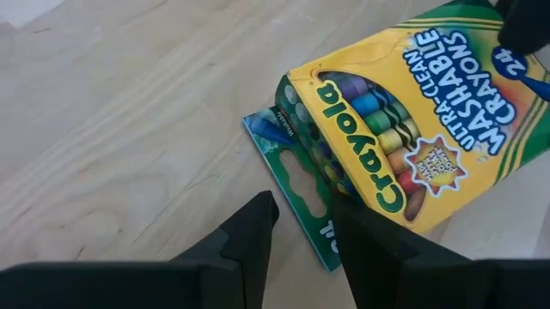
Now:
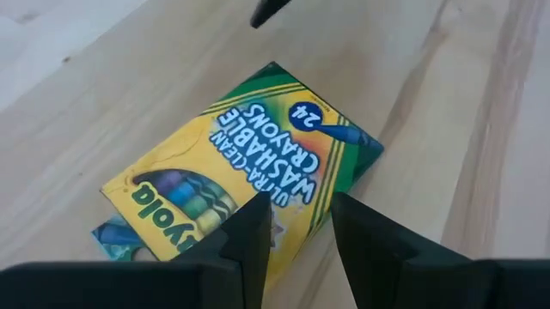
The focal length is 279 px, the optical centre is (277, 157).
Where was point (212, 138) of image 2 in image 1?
[406, 55]
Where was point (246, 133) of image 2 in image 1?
[443, 61]
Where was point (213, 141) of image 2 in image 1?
[406, 59]
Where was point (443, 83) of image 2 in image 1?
out of view
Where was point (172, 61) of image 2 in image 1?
out of view
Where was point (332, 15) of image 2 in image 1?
out of view
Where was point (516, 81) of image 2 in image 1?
out of view
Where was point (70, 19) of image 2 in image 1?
out of view
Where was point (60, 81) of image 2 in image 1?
out of view
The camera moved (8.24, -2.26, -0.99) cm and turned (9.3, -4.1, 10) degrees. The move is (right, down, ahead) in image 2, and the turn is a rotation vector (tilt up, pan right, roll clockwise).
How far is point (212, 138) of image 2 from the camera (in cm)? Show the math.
Match in image 1: (406, 55)
Lens distortion: small
With the camera's turn undone = (406, 55) rotated by (-9.3, 4.1, -10) degrees = (408, 79)
Shift in x = 408 − 212 = 196 px
Pixels from centre = 408 − 277 = 131 px
Depth = (focal length × move right − pixels from centre × move ahead) ÷ shift = (279 × 8.24 − 131 × (-0.99)) ÷ 196 = (2298.96 − (-129.69)) ÷ 196 = 2428.65 ÷ 196 = 12.4 cm
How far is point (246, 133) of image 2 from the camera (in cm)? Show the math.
Match in image 1: (443, 61)
Lens distortion: small
With the camera's turn undone = (443, 61) rotated by (-9.3, 4.1, -10) degrees = (446, 78)
Shift in x = 446 − 246 = 200 px
Pixels from centre = 446 − 277 = 169 px
Depth = (focal length × move right − pixels from centre × move ahead) ÷ shift = (279 × 8.24 − 169 × (-0.99)) ÷ 200 = (2298.96 − (-167.31)) ÷ 200 = 2466.27 ÷ 200 = 12.3 cm
